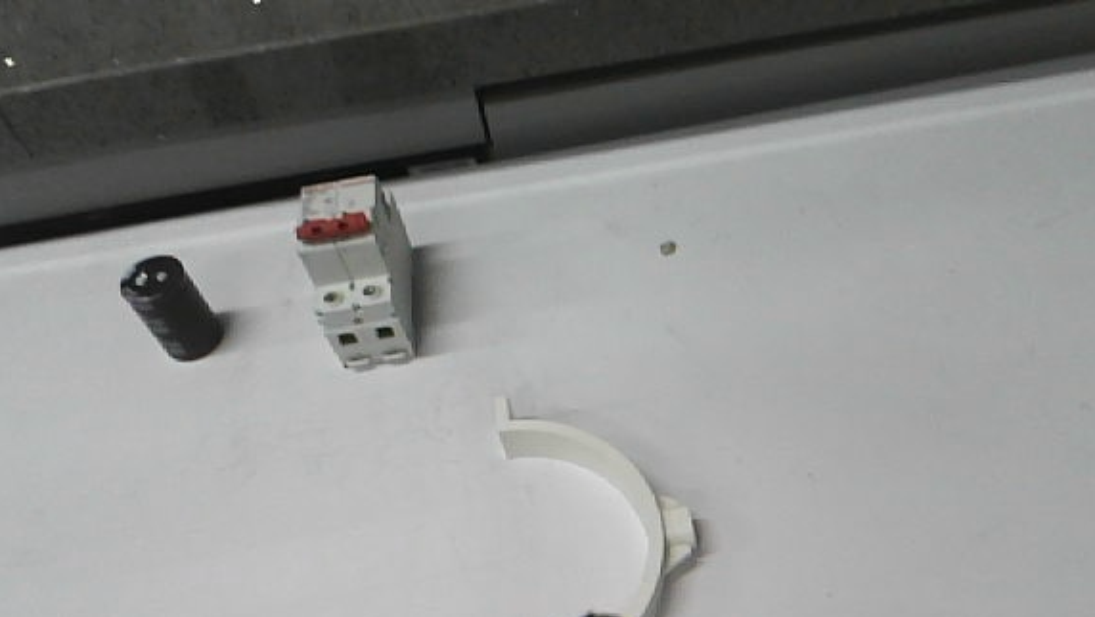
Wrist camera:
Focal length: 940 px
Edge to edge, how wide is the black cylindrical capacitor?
It's about 2.7 centimeters across.
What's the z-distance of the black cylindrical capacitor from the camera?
The camera is 44.0 centimeters from the black cylindrical capacitor.
